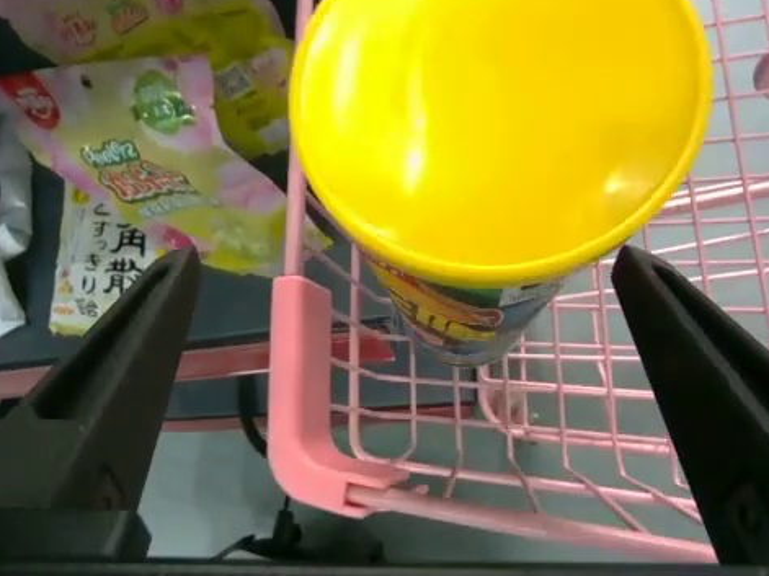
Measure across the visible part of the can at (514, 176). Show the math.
Real size: about 5.8 cm
Endpoints: (307, 176), (684, 176)
Size in pixels = 684 - 307 = 377 px
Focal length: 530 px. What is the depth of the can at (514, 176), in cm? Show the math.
Distance = focal length * real size / size in pixels = 530 * 5.8 / 377 = 8.2 cm
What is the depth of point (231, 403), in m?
0.907
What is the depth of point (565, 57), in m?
0.082
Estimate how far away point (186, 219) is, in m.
0.383
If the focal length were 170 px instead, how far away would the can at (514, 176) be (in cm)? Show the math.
Distance = focal length * real size / size in pixels = 170 * 5.8 / 377 = 2.6 cm
